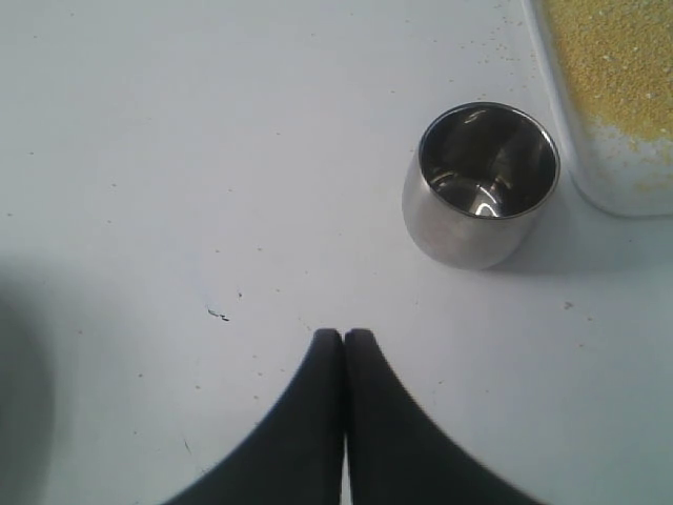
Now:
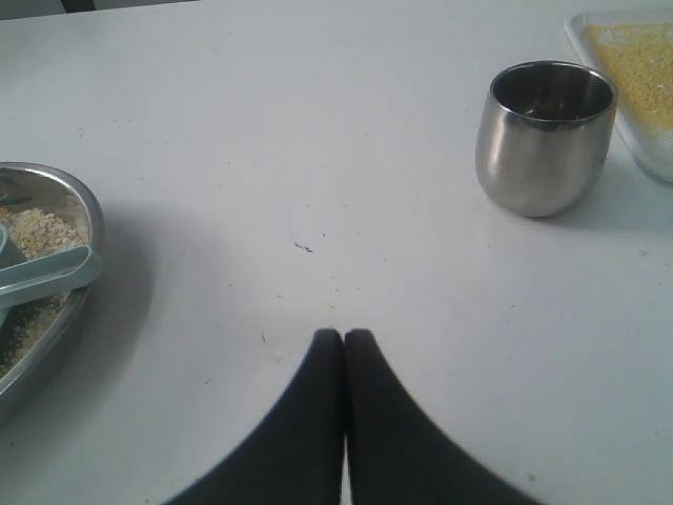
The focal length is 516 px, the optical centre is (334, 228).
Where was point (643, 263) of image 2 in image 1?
[566, 319]
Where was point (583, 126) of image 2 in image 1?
[521, 217]
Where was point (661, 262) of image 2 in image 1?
[584, 316]
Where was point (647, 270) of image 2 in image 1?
[570, 328]
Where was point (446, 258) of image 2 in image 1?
[373, 322]
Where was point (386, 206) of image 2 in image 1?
[308, 249]
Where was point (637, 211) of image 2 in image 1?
[567, 247]
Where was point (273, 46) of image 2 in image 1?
out of view
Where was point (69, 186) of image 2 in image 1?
out of view
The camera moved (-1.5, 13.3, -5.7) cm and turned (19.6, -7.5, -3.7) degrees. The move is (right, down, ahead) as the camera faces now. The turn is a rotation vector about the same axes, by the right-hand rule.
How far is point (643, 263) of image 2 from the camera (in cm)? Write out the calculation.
In image 1: (566, 319)
Lens distortion: small
Without the rotation = (566, 319) rotated by (-19.6, 7.5, 3.7) degrees = (681, 560)
Shift in y = 560 − 263 = 297 px
Pixels from centre = 560 − 228 = 332 px
Depth = (focal length × move down − pixels from centre × move ahead) / shift = (516 × 13.3 − 332 × (-5.7)) / 297 = (6862.8 − (-1892.4)) / 297 = 8755.2 / 297 = 29.5 cm
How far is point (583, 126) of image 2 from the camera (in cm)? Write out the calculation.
In image 1: (521, 217)
Lens distortion: small
Without the rotation = (521, 217) rotated by (-19.6, 7.5, 3.7) degrees = (611, 421)
Shift in y = 421 − 126 = 295 px
Pixels from centre = 421 − 228 = 193 px
Depth = (focal length × move down − pixels from centre × move ahead) / shift = (516 × 13.3 − 193 × (-5.7)) / 295 = (6862.8 − (-1100.1)) / 295 = 7962.9 / 295 = 27.0 cm
